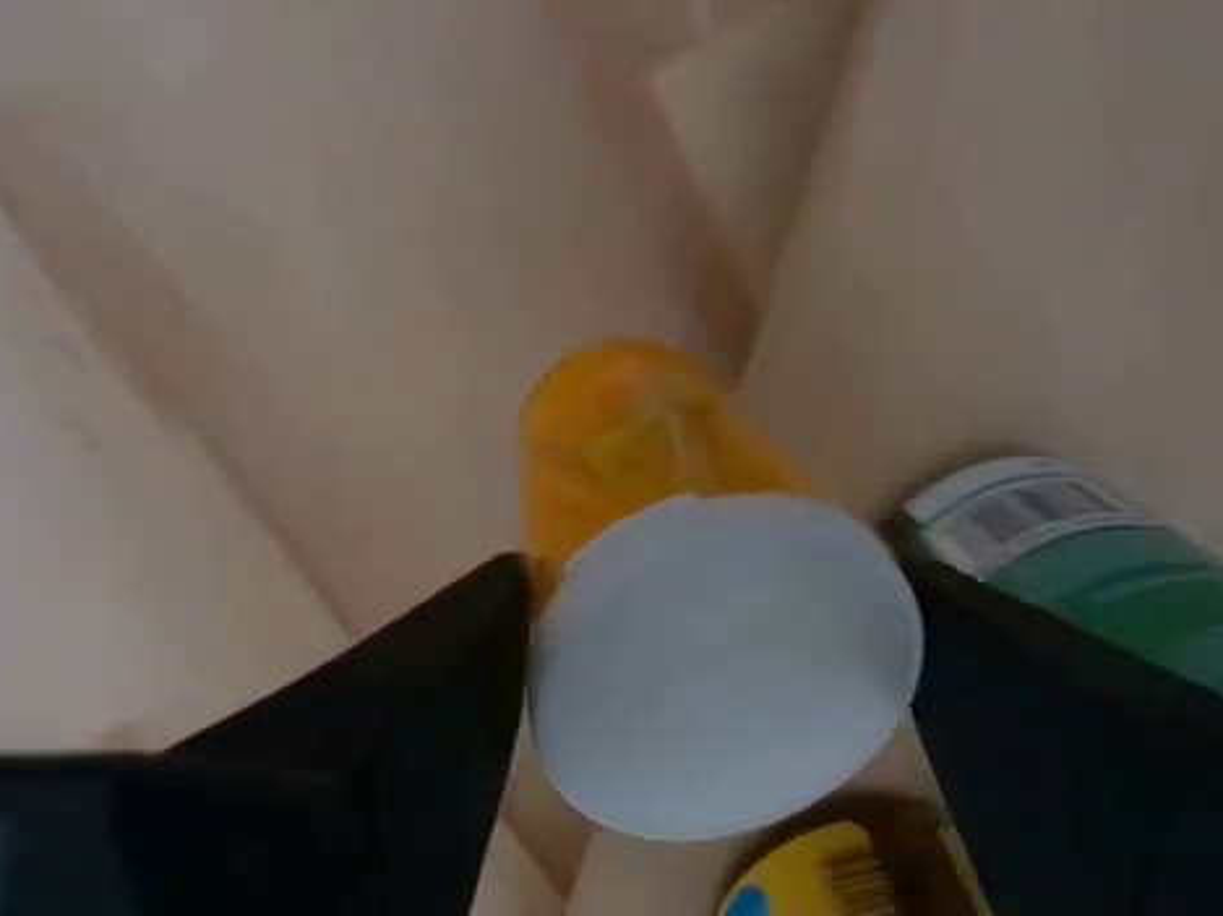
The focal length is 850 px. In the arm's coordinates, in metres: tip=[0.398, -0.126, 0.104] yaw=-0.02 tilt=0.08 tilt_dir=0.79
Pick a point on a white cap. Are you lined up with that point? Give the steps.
White cap: at (728, 640)
Going straight down, the gripper lands at: (727, 601)
Error right in the picture ~ -0.003 m
Error up in the picture ~ 0.005 m (measured in the arm's xy plane; from this camera angle, the point appears below the landing spot)
Picture right, in the arm's axes = (cos(yaw), sin(yaw)) = (cos(-0.02), sin(-0.02)) = (1.000, -0.020)
Picture up, in the arm's axes = (-sin(yaw), cos(yaw)) = (0.020, 1.000)
Move = error right * picture right + error up * picture up = -0.003 * (1.000, -0.020) + 0.005 * (0.020, 1.000) = (-0.003, 0.005) m
Goal = tip + move = (0.398, -0.126) + (-0.003, 0.005) = (0.395, -0.121) m
Length of the move = sqrt((-0.003)**2 + 0.005**2) = 0.006 m
Lined up (within 0.02 m)? 0.006 < 0.02, so yes
